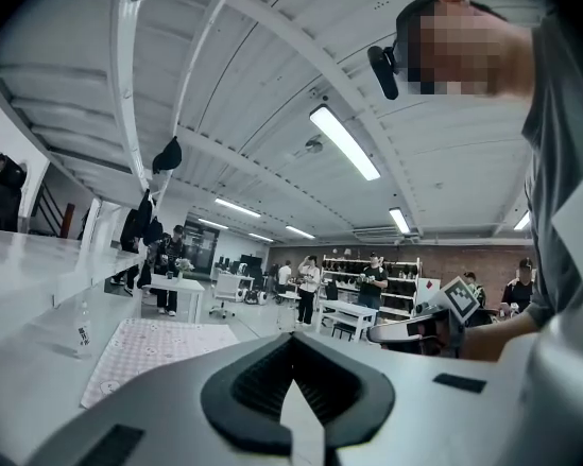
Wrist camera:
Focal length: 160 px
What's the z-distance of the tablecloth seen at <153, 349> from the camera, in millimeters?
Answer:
About 475 millimeters.
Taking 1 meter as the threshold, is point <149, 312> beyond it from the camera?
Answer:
Yes.
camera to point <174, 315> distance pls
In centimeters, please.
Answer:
About 213.2 centimeters.
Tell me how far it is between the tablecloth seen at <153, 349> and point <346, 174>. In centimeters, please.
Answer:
About 299.0 centimeters.
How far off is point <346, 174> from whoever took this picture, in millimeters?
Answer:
About 2551 millimeters.
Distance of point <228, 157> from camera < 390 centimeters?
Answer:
Yes.
